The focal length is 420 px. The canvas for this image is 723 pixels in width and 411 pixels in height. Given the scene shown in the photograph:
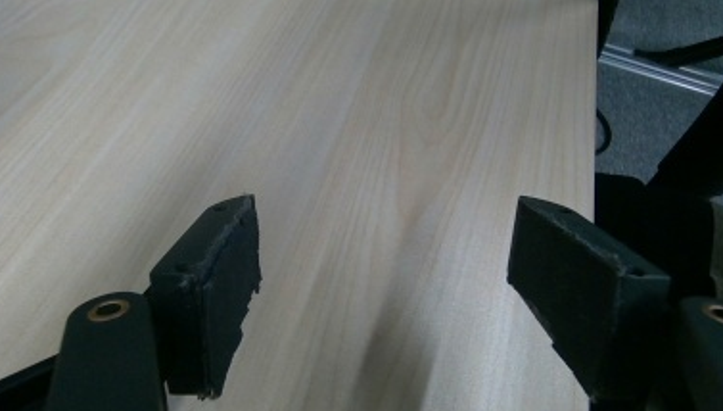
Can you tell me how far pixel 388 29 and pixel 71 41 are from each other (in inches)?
5.70

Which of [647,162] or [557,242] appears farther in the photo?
[647,162]

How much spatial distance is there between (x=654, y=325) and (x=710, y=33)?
1.65m

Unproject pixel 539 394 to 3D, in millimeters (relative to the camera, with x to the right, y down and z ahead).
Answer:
(56, 60, 133)

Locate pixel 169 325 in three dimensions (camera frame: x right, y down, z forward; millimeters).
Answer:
(-31, 19, 67)

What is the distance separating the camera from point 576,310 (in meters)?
0.08

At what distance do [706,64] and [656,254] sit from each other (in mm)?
1328

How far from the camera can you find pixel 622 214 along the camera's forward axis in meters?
0.27

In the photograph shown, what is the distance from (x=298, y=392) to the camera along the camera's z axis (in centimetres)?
12.5

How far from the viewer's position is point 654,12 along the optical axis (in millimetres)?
1291

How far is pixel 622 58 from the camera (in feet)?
3.85

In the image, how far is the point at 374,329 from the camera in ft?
0.45

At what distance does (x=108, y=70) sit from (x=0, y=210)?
0.07m

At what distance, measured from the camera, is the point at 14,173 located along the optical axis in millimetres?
146

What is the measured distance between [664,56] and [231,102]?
1.40 m

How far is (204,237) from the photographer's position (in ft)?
0.26

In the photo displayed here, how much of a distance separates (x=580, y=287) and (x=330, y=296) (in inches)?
3.19

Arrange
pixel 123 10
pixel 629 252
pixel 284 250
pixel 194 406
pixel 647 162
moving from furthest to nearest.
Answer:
pixel 647 162 > pixel 123 10 > pixel 284 250 > pixel 194 406 > pixel 629 252

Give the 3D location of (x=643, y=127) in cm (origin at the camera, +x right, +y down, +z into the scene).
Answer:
(71.7, -19.8, 107.0)

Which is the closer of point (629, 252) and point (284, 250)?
point (629, 252)

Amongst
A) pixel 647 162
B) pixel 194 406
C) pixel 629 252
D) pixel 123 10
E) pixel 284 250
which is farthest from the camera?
pixel 647 162

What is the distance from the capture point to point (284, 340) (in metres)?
0.13

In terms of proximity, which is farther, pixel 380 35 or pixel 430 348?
pixel 380 35
